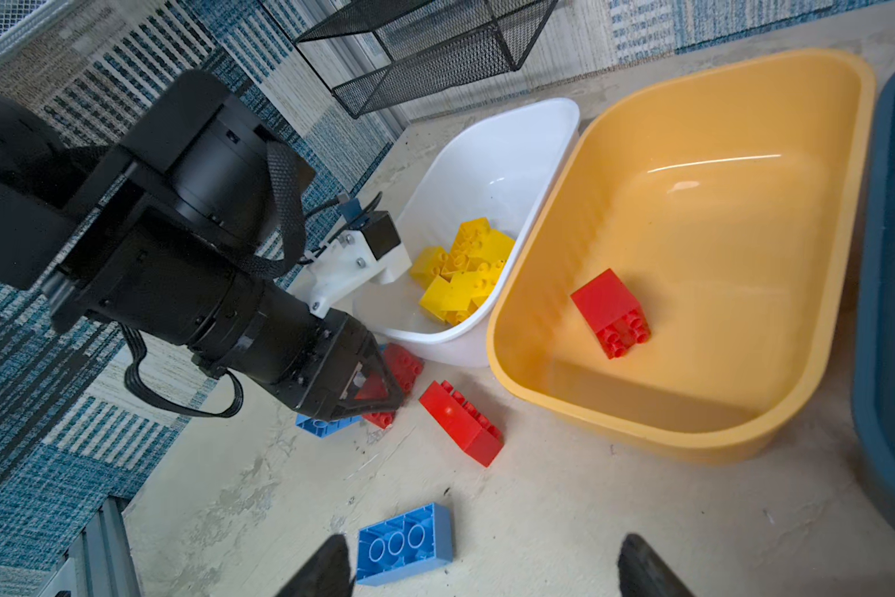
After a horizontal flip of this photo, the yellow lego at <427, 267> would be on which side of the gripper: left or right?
right
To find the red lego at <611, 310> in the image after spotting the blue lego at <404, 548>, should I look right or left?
right
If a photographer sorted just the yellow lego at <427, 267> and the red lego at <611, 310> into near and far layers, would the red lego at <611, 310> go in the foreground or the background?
the foreground
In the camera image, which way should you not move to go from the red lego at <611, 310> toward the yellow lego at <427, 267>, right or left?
right
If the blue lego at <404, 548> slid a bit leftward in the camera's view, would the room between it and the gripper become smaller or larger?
larger
